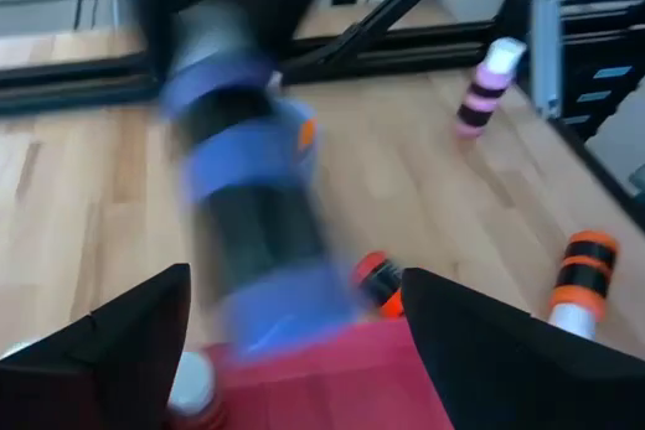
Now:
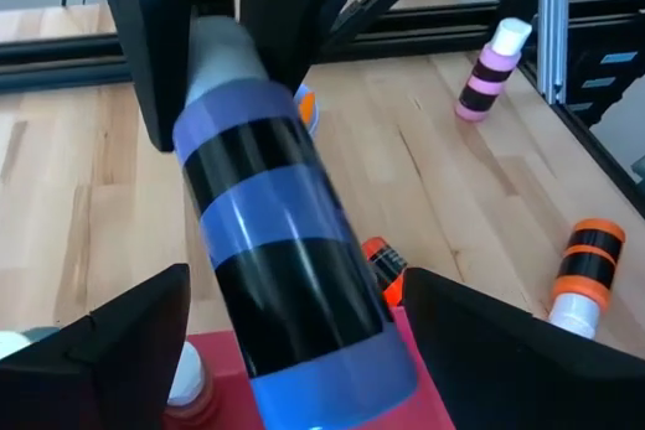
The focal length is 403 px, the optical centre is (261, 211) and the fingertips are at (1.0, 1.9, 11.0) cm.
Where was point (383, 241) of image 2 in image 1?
[384, 254]
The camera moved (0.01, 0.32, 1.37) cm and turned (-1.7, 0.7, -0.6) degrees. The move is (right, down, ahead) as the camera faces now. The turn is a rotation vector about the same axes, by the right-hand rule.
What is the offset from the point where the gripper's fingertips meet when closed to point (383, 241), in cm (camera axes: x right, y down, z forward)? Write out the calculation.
Same point in image 1: (384, 254)
Lens distortion: small
With the camera's turn undone = (384, 254) rotated by (1.7, -0.7, 0.6) degrees = (378, 243)
Parallax in x = 378 − 383 = -5 px, too small to triangulate
Estimated depth ≈ 30.9 cm
Right of the camera = (x − centre x) × depth ÷ focal length = (383 − 261) × 30.9 ÷ 403 = 9.4 cm
Down from the camera = (y − centre y) × depth ÷ focal length = (241 − 211) × 30.9 ÷ 403 = 2.3 cm
Offset = (right, down, depth) − fingertips = (9.4, 2.3, 30.9) − (1.0, 1.9, 11.0) = (8.4, 0.4, 19.9) cm
Between the fingers? no
